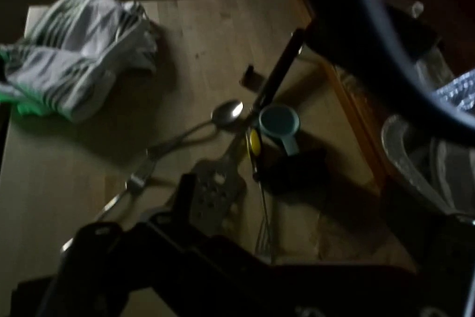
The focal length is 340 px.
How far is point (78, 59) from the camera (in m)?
0.57
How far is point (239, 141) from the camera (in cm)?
60.6
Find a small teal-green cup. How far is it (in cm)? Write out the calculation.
Pixel: (278, 120)
Opposite edges: (260, 130), (298, 130)
Size in the image = 298 - 260 = 38 px
Real size ≈ 6.5 cm
Depth = focal length · real size / size in the image = 340 · 6.5 / 38 = 58.2 cm
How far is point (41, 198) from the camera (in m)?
0.53
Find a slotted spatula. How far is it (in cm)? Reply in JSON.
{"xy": [229, 165], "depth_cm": 57.9}
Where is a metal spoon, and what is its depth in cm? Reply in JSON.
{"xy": [228, 113], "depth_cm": 63.5}
